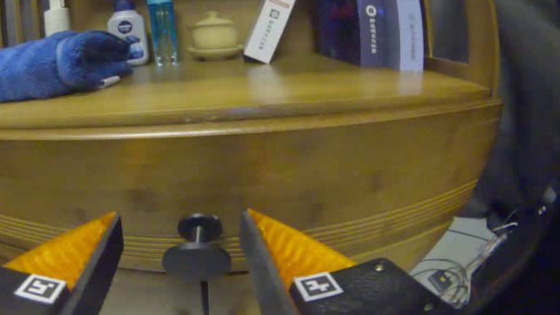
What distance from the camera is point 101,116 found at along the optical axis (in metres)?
0.128

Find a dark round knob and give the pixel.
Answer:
(197, 249)

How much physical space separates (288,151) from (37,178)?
0.160 m

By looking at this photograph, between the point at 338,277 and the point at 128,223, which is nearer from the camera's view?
the point at 338,277

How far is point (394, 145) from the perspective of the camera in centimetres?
17.1

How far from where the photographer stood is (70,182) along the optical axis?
5.14 inches

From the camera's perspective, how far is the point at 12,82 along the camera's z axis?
13.8 centimetres

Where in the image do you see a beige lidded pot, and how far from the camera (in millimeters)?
(214,34), 331 millimeters

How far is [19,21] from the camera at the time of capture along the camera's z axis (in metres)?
0.201

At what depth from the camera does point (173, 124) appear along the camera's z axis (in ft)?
0.451

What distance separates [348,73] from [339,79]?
0.123 feet

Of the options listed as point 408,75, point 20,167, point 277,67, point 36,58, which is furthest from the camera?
point 277,67

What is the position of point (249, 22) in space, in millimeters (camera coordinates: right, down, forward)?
(-39, -268, 423)

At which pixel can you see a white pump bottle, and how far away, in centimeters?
(55, 9), 24.3 centimeters

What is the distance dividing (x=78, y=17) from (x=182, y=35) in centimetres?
21.0

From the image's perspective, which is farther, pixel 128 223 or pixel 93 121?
pixel 128 223

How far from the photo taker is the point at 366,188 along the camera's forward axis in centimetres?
18.1

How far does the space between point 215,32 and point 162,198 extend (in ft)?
0.947

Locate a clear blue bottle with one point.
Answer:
(162, 23)

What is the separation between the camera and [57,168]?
0.124 metres

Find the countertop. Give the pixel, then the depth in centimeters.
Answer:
[279,91], 17.5 centimeters

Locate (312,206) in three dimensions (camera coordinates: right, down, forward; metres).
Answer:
(0.023, 0.036, 0.176)

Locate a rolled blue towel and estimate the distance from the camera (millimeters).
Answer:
[44,66], 143 millimeters
